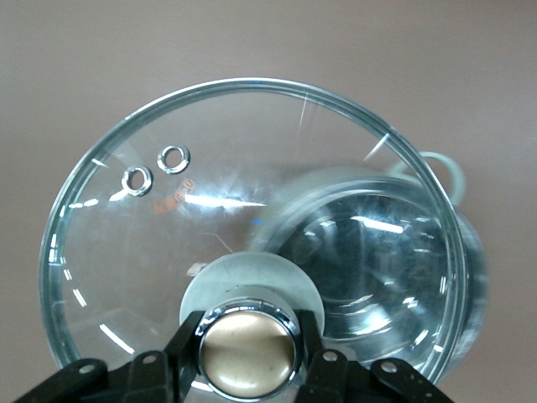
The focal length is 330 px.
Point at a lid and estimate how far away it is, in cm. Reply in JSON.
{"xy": [390, 227], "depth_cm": 21.2}
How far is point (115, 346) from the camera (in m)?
0.246
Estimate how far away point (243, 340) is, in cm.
13.1
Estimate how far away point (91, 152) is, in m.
0.170
